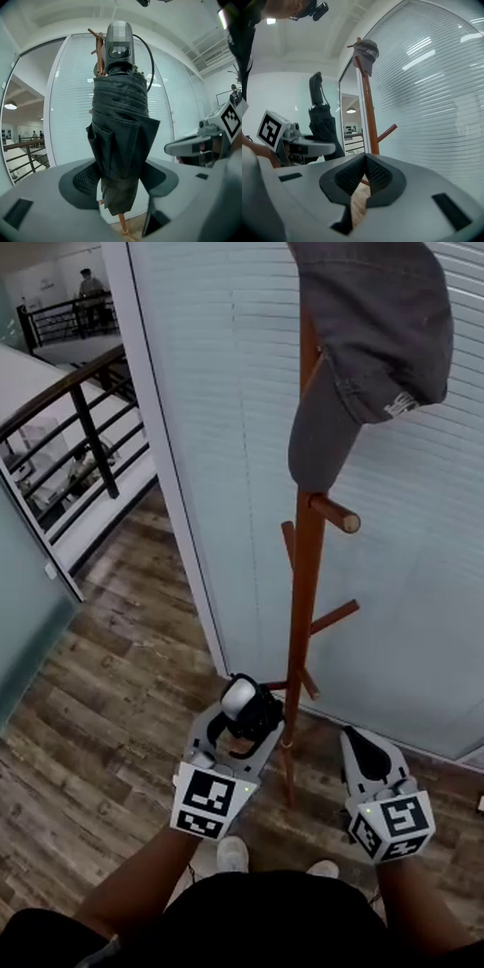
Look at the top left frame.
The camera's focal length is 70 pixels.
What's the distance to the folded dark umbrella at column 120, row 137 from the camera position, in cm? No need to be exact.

6 centimetres

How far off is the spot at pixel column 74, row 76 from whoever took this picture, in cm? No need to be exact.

44 centimetres

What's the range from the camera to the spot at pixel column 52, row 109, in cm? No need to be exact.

37 centimetres

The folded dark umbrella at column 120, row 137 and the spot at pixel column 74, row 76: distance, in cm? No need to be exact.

65 centimetres

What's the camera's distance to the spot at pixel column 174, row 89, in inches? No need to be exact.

29 inches

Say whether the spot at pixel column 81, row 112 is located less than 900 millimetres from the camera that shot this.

yes

